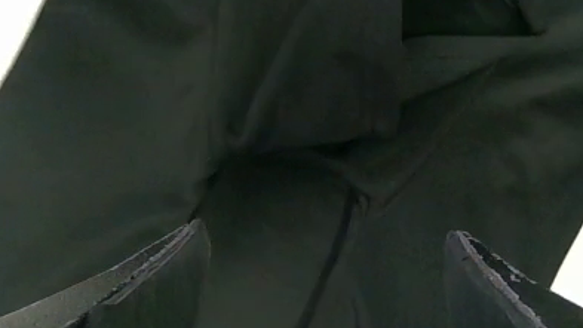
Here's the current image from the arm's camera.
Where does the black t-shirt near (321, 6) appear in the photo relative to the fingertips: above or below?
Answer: Above
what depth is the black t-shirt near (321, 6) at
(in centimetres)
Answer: Approximately 22.7 cm
